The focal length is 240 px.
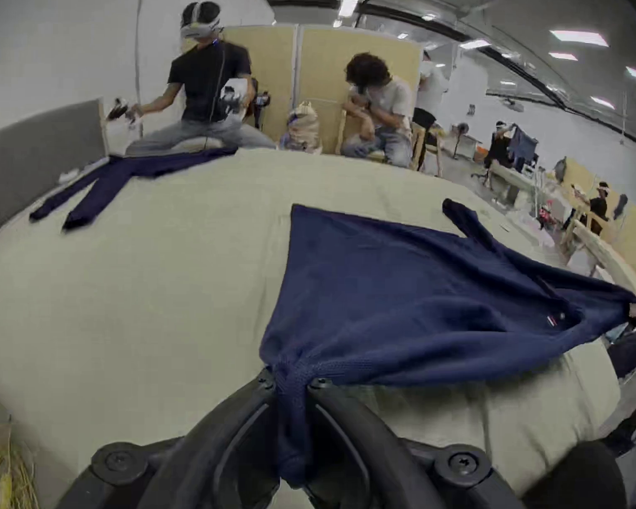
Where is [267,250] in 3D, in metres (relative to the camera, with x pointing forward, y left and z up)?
(0.365, 0.079, 0.006)

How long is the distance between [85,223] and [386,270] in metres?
0.645

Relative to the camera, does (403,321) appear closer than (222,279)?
Yes

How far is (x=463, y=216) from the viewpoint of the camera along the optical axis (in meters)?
0.567

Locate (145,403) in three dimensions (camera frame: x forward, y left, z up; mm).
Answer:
(148, 155, -137)

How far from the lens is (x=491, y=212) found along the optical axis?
2.656 ft

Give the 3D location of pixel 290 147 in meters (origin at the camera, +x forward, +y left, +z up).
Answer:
(1.622, 0.187, 0.783)

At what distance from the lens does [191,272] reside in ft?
0.983

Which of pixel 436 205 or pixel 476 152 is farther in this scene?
pixel 476 152

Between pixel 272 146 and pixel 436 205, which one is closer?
pixel 436 205

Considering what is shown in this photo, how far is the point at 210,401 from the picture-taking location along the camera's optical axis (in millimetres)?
170

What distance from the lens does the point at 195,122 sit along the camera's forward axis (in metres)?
1.079

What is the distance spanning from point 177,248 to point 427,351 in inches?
14.54

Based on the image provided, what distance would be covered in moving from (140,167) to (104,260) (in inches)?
22.60

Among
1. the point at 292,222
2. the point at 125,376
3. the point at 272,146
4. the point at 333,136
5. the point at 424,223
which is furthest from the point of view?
the point at 333,136

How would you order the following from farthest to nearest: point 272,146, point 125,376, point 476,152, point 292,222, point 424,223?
point 476,152
point 272,146
point 424,223
point 292,222
point 125,376

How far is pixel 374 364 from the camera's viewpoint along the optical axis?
0.170 meters

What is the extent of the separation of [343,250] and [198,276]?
21.2 cm

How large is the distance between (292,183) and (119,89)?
1488 mm

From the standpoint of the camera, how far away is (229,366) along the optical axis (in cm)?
20.3

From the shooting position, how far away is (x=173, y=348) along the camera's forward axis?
0.667ft

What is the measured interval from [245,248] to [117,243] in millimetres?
249

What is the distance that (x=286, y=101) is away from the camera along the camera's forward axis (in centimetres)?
169.9
